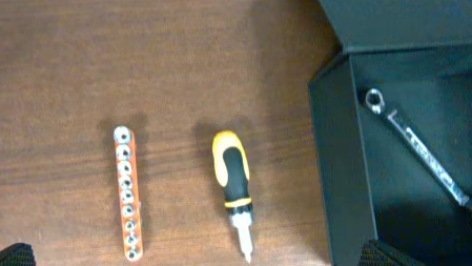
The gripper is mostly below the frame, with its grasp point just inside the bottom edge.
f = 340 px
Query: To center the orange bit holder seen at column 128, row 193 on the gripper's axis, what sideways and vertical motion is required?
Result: Aligning the claw with the orange bit holder seen at column 128, row 193 in the gripper's frame takes 2.5 inches left and 4.2 inches down.
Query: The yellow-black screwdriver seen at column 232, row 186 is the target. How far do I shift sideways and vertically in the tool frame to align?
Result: Aligning the claw with the yellow-black screwdriver seen at column 232, row 186 in the tool frame takes 1.2 inches right and 3.8 inches down.
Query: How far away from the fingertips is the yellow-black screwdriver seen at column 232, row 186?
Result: Something like 8.2 inches.
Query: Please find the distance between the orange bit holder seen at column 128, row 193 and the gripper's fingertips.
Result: My estimate: 8.8 inches.
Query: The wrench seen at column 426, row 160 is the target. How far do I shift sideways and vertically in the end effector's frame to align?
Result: To line the gripper up with the wrench seen at column 426, row 160 in its own frame, it should move 8.7 inches right and 3.5 inches down.
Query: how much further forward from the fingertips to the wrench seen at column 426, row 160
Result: Close to 8.5 inches.
